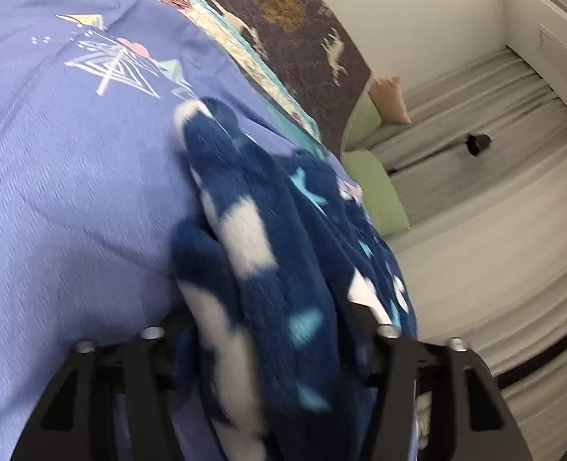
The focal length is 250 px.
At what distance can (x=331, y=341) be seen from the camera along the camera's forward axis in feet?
0.275

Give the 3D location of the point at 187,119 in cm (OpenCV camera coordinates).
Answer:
(-5.1, -6.0, 11.7)

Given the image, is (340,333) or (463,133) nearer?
(340,333)

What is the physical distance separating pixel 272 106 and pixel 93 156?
60.5 cm

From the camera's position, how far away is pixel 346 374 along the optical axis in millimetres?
80

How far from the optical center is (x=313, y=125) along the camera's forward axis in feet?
2.894

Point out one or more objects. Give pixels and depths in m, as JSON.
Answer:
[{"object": "bed", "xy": [66, 185], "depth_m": 0.073}]

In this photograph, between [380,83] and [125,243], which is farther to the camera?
[380,83]

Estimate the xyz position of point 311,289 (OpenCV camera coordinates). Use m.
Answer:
(0.010, 0.022, 0.090)

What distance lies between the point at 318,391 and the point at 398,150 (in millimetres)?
1627

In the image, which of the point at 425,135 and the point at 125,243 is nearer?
the point at 125,243

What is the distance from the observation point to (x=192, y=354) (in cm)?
8.1

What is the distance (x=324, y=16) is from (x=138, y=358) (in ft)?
3.999

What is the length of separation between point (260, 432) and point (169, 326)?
2.10 inches

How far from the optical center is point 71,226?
70mm

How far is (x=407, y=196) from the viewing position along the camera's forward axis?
1329mm

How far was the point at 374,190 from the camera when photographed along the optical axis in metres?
1.241

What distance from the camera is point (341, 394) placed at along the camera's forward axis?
7.4 cm
